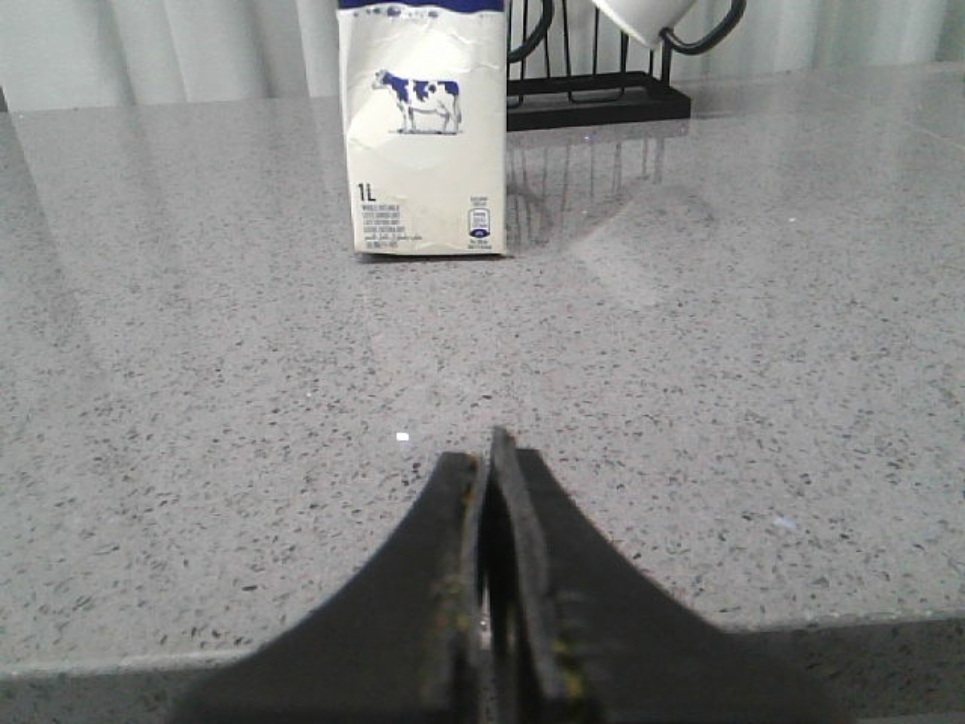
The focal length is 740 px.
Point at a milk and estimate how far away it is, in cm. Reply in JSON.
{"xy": [424, 67], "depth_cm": 31.6}
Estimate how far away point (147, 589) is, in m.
0.187
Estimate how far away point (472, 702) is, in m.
0.069
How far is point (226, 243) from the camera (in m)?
0.396
